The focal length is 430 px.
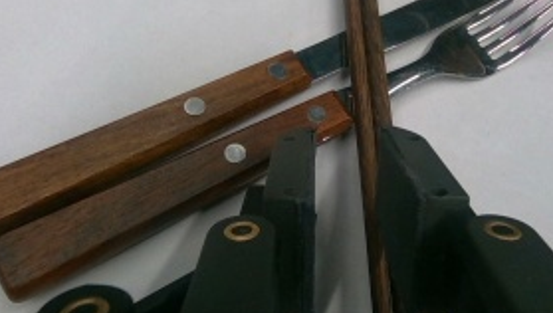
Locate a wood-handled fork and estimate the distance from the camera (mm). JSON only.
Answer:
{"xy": [482, 46], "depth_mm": 150}

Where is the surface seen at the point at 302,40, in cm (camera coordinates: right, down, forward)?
(0.9, -4.1, 15.1)

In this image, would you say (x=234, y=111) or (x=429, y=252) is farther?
(x=234, y=111)

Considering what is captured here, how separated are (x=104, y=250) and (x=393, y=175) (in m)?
0.073

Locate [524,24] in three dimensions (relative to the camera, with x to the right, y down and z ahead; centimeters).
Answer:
(9.5, -5.0, 15.5)

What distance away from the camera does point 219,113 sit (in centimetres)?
12.4

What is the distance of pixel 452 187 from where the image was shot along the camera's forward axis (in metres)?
0.074

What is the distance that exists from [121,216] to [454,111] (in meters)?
0.109

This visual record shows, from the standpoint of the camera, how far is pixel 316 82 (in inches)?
5.47

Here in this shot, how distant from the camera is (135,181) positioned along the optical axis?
11.5cm

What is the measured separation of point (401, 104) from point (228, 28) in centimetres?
6.5

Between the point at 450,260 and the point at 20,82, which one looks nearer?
the point at 450,260

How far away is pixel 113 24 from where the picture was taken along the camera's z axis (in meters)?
0.147

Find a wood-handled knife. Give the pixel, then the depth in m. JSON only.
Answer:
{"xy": [135, 139], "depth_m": 0.119}

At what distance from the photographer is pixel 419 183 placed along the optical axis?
0.075m

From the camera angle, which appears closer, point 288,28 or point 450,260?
point 450,260

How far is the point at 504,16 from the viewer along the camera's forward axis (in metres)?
0.155

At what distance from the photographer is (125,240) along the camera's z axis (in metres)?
0.111
